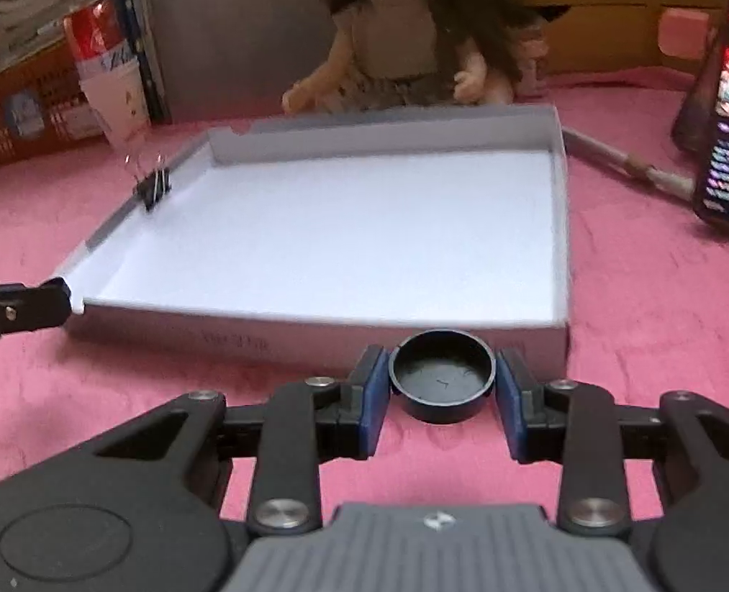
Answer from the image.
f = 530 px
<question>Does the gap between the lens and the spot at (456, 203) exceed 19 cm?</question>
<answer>Yes</answer>
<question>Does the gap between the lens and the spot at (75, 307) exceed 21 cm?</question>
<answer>Yes</answer>
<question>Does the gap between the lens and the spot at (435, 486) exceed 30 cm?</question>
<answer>No</answer>
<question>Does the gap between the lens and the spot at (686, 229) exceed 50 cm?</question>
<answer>No</answer>
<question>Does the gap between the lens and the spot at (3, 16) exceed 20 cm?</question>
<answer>Yes</answer>
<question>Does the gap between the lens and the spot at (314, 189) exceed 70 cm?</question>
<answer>No</answer>
